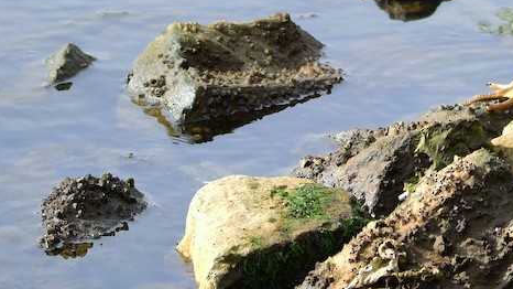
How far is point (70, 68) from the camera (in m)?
17.70
